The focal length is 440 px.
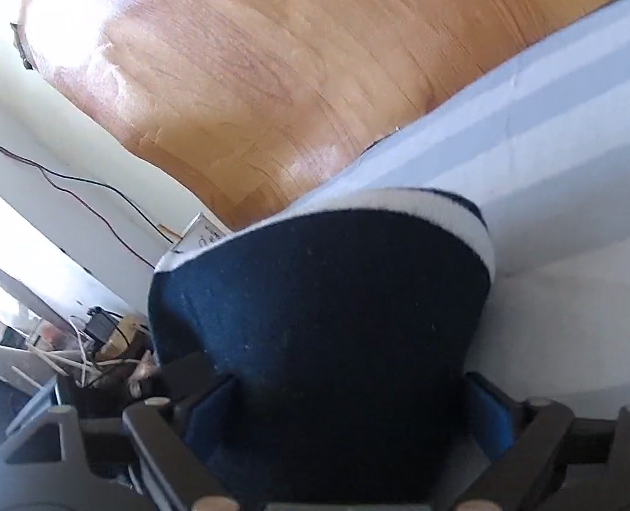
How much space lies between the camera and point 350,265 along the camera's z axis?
0.402ft

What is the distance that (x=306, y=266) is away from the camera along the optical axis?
125 mm

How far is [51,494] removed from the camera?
5.4 cm

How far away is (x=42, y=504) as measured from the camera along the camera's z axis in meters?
0.05

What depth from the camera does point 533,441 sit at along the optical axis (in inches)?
2.73
